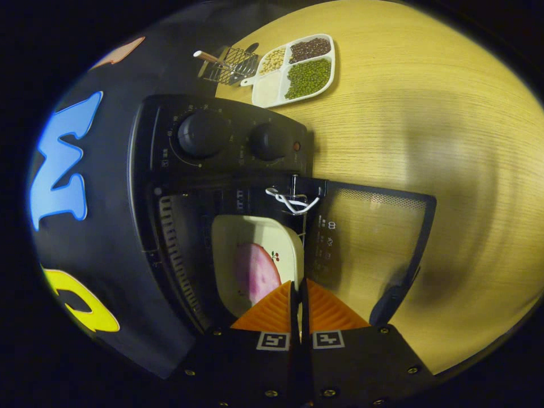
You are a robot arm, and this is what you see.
Q1. Figure out whether pixel (251, 149) or pixel (151, 268) is nearer the camera.
A1. pixel (151, 268)

Q2. Compared with pixel (188, 234), is pixel (154, 180) farther from the camera? (yes/no)
A2. no

Q3. Quick one: pixel (195, 187) or pixel (332, 225), which is farther out from the camera?
A3. pixel (332, 225)

Q4. How far does pixel (319, 72) lie from the point of view of this shot? Measure in cm. A rough figure will do.
A4. approximately 17cm

Q5. What distance is there between pixel (151, 268) and pixel (251, 149)? Measure in cm. A rough figure will do.
A5. approximately 14cm

